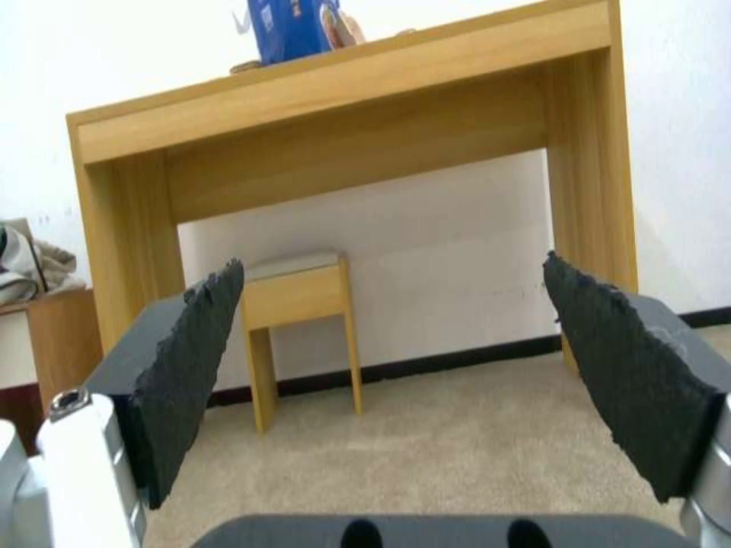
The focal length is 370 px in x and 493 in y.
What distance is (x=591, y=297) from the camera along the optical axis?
0.332 feet

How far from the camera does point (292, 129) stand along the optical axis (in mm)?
1274

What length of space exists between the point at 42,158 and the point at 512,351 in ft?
6.26

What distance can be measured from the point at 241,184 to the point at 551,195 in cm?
104.6

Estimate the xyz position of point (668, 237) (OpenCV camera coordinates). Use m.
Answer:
(1.073, -0.097, 1.308)

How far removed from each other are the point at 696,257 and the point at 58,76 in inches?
95.20

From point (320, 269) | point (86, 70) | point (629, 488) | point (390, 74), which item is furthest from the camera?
point (86, 70)

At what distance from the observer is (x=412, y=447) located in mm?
973

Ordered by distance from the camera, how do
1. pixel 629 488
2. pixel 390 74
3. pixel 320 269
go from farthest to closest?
pixel 320 269 → pixel 390 74 → pixel 629 488

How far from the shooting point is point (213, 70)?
54.83 inches

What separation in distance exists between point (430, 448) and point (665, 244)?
105.2cm

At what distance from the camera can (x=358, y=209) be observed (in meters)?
1.39

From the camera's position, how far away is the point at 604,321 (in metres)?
0.10

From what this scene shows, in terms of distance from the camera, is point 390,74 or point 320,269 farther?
point 320,269

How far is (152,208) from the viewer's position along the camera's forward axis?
1.23 meters

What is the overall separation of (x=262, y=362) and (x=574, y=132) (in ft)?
3.62

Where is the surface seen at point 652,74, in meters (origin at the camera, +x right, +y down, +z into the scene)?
(0.990, -0.517, 1.272)

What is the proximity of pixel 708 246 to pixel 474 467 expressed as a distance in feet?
3.72

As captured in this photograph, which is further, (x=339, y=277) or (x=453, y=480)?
(x=339, y=277)

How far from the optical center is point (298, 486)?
2.972ft

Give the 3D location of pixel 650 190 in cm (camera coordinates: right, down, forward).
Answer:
(100.5, -22.2, 130.1)

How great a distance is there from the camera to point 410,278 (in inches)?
54.77

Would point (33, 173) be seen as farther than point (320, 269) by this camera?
Yes
